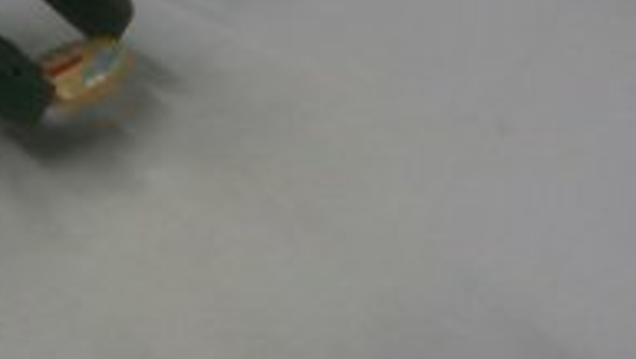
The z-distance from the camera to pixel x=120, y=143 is 25.6 centimetres.
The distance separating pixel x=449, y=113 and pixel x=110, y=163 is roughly 11.9 centimetres.
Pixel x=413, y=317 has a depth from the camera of 18.5 centimetres.
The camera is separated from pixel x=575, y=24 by 28.8 centimetres.
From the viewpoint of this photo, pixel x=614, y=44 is 27.5 centimetres away.
